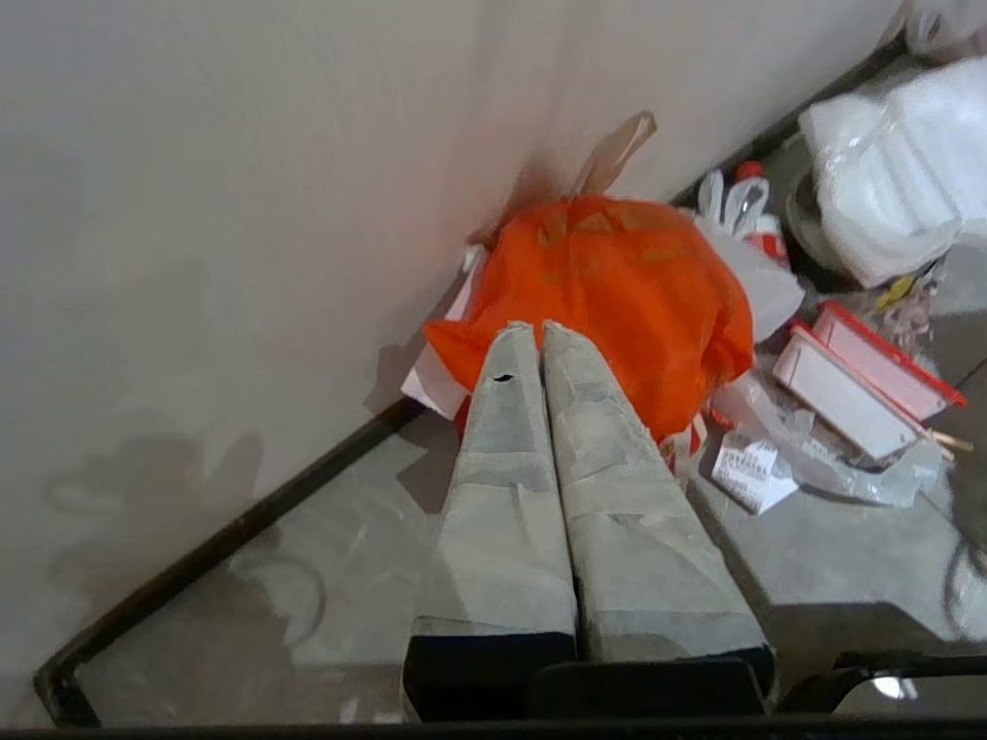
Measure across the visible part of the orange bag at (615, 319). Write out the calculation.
Actual size: about 20.0 cm
Edge pixels: (523, 212), (696, 413)
Apparent size = sqrt((696 - 523)^2 + (413 - 212)^2) = 265 px
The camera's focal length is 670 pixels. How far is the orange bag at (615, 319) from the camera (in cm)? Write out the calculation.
Depth = focal length * actual size / apparent size = 670 * 20.0 / 265 = 50.6 cm
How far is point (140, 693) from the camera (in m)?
0.662
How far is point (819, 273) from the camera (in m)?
0.779
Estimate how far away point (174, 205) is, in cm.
33.0
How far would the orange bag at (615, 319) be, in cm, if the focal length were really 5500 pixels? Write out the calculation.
Depth = focal length * actual size / apparent size = 5500 * 20.0 / 265 = 415.1 cm
